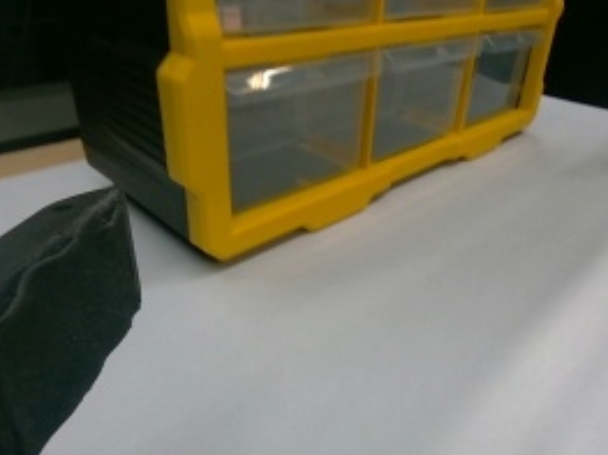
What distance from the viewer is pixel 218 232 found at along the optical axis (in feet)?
0.876

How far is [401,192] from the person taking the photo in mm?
379

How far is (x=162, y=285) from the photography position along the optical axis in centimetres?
27.3

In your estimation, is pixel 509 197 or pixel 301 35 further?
pixel 509 197

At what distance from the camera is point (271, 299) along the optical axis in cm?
26.4

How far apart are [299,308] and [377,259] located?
0.217ft

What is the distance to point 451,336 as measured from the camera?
242mm

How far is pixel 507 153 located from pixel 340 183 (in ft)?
0.689

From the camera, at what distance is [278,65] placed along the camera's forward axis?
10.27 inches

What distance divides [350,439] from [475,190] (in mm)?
253

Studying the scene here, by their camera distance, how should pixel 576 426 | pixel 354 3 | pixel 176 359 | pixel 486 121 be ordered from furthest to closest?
pixel 486 121
pixel 354 3
pixel 176 359
pixel 576 426

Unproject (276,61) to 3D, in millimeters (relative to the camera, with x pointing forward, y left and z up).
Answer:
(258, 14, 85)

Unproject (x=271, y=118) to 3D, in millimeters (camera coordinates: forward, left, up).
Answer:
(279, 17, 60)

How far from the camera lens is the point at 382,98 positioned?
0.339 metres

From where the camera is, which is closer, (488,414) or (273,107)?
(488,414)

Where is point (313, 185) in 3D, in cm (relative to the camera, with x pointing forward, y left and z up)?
(32.4, -0.7, 2.7)

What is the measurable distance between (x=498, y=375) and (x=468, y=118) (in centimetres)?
27.3

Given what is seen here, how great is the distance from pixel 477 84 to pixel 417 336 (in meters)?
0.268

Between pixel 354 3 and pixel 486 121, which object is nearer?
pixel 354 3

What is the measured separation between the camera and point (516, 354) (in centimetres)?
23.2

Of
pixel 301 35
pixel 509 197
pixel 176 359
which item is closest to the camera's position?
pixel 176 359

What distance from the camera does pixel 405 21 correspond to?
32.2 cm

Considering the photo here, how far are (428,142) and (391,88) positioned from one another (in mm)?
78
